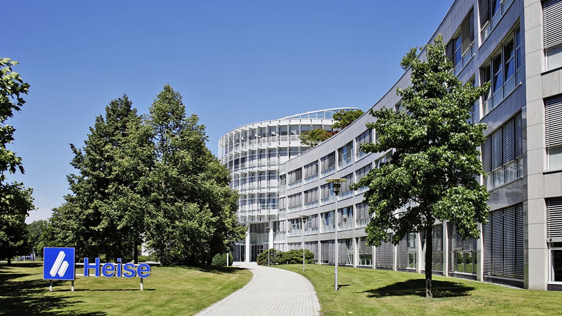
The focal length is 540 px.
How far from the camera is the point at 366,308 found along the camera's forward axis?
56.5 feet

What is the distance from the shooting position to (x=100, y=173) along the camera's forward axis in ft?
139

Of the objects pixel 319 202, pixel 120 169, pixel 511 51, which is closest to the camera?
pixel 511 51

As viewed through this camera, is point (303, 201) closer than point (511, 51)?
No

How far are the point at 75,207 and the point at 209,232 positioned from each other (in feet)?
37.7

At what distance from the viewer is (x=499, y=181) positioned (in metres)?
23.7

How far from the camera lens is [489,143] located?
25.4 m

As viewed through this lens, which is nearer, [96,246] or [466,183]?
[466,183]

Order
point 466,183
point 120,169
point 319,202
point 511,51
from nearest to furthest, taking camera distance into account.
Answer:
point 466,183 < point 511,51 < point 120,169 < point 319,202

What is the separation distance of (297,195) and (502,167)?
48600mm

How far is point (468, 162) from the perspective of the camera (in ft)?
58.8

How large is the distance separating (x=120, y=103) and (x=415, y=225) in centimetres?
3353

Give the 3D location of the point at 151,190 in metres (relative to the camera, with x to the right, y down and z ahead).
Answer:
(-9.26, 2.32, 38.81)

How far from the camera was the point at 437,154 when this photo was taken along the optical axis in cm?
1766

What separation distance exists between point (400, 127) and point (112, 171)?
2814 cm

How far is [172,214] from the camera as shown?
38.1 meters

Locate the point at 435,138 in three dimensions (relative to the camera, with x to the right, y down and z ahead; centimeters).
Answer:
(535, -68, 1878)

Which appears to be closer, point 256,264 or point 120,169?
point 120,169

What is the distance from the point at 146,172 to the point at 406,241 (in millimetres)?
19641

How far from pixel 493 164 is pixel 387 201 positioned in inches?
330

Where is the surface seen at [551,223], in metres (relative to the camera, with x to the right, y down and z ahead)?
(9.37, 2.28, 18.86)

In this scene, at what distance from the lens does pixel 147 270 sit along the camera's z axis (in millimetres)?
25062

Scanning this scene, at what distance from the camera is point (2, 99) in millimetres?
13094
